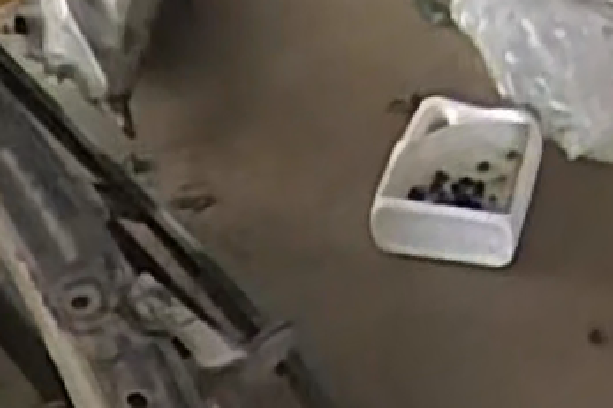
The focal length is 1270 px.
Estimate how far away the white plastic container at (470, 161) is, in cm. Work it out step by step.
Edges: (468, 102), (443, 262)
True span ≈ 24.2 cm
Span in pixels = √((468 − 443)² + (262 − 102)²) = 162 px
Distance = focal length × true span ÷ span in pixels = 1270 × 24.2 ÷ 162 = 189.7 cm
